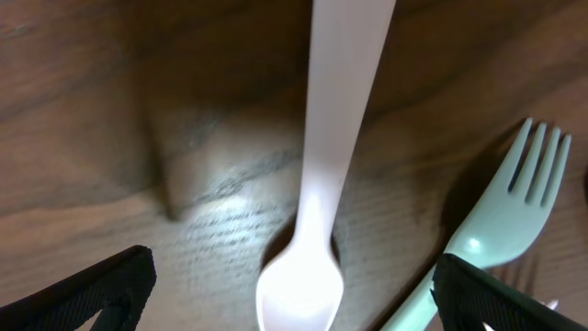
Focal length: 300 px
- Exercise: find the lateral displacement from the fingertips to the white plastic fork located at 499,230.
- 0.068 m to the right
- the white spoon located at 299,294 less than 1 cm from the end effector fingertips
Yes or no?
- no
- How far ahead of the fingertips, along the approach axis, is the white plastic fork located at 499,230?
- approx. 0.007 m
